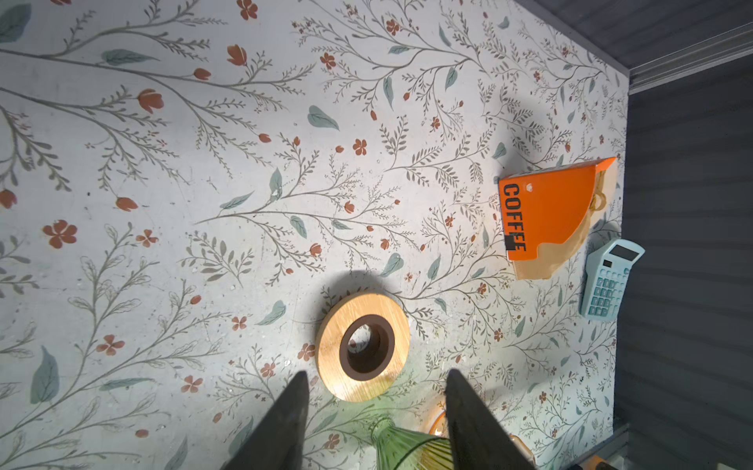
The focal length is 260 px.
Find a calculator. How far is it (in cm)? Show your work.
Location: (610, 261)
Opposite edges: (587, 318), (622, 239)
Apparent size = √((622 − 587)² + (318 − 239)²) = 86 px
True size ≈ 14.5 cm
Distance = focal length × true size / apparent size = 260 × 14.5 / 86 = 43.8 cm
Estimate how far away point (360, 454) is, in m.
0.290
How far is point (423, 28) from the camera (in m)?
0.309
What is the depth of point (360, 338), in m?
0.286
